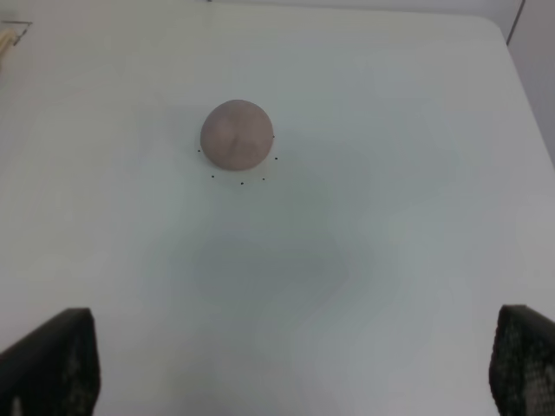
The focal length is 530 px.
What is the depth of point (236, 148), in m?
0.468
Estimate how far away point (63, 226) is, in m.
0.445
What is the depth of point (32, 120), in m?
0.528
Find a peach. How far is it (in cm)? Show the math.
Location: (236, 133)
Edge pixels: (200, 135), (273, 135)
Size in pixels = 273 - 200 = 73 px
True size: about 6.7 cm
Depth = focal length * true size / size in pixels = 530 * 6.7 / 73 = 48.6 cm
